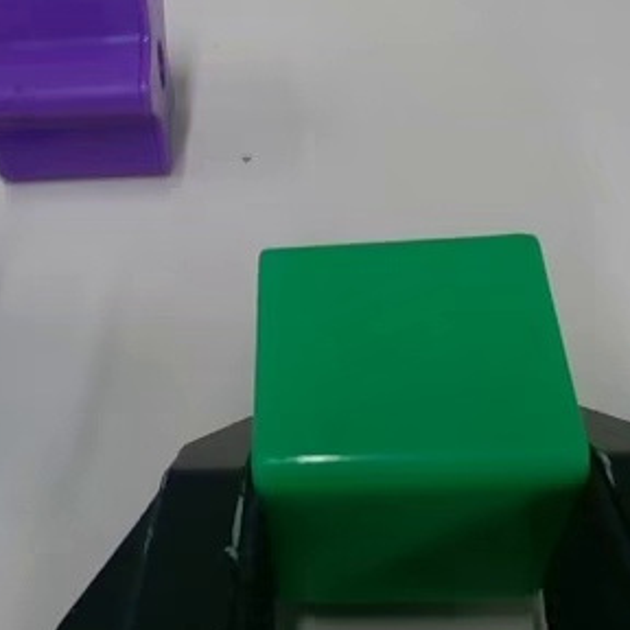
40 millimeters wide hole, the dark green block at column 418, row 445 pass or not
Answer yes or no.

yes

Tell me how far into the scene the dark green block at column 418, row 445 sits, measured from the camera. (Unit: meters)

0.075 meters

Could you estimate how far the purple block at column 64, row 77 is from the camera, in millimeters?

137 millimeters

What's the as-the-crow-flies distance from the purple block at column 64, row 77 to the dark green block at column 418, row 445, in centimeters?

9.5 centimeters

